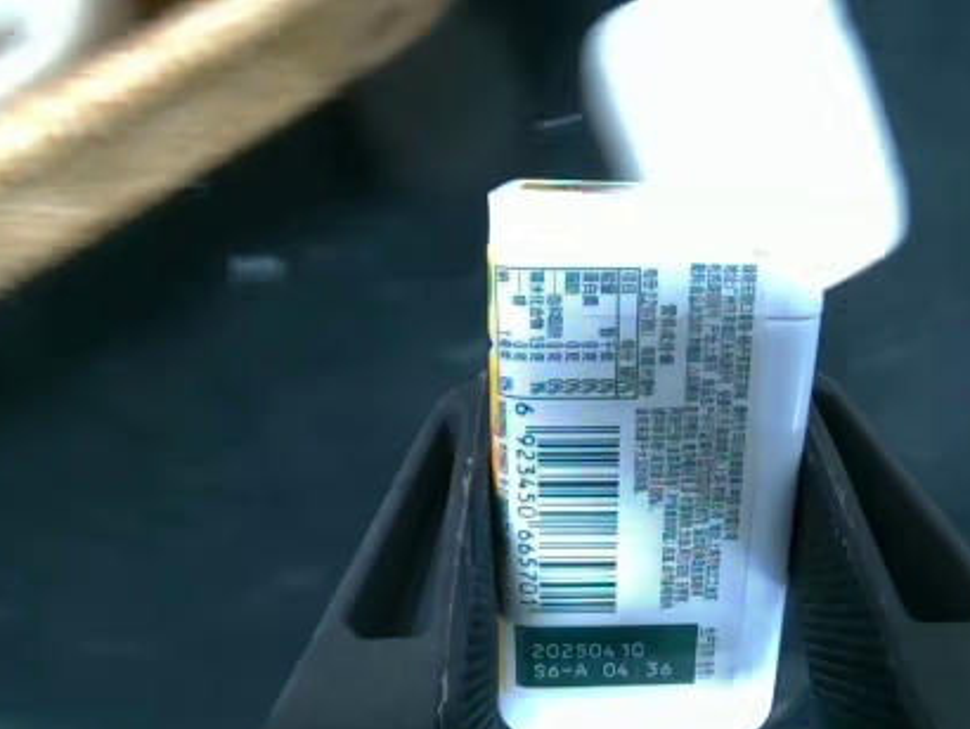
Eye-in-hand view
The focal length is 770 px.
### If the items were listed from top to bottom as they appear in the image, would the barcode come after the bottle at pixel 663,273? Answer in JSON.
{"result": "yes"}

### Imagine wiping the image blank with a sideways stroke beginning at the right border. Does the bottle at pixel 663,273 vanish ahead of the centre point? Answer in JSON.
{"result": "yes"}

